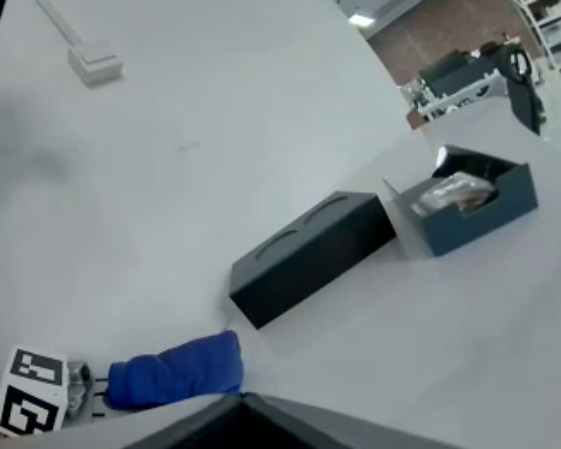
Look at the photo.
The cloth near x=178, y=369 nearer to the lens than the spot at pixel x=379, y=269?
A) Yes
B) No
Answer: A
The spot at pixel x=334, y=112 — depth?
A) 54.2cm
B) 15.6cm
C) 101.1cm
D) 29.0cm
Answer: C
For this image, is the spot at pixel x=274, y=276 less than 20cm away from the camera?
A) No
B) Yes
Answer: A
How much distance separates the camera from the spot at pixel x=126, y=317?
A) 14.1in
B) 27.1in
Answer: A
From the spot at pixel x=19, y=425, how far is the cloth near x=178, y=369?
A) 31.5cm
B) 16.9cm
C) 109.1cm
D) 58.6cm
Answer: B
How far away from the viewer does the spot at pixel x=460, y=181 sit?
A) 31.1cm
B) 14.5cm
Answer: A
